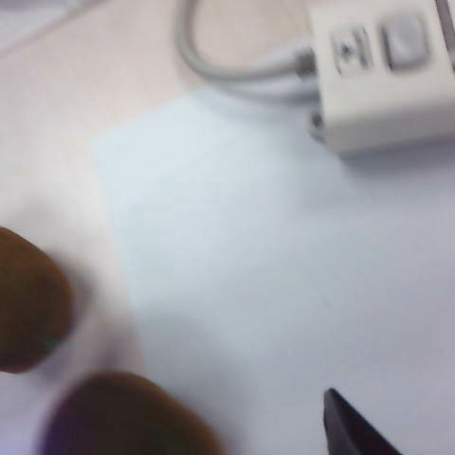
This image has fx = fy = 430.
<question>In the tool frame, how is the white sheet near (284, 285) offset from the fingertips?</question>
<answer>The gripper should go 1.8 inches to the right, 1.5 inches down and 3.4 inches forward.</answer>
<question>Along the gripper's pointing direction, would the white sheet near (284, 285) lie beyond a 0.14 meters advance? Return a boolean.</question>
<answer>false</answer>
